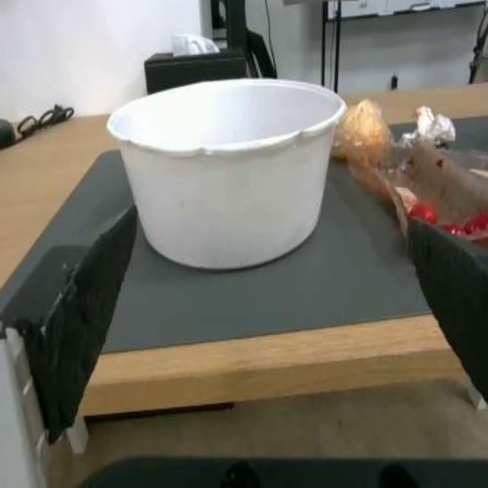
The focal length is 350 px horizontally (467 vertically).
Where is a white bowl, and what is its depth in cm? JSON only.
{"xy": [226, 157], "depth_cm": 25.8}
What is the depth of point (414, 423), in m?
1.10
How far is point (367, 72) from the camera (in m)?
2.98
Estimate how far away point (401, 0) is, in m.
2.68
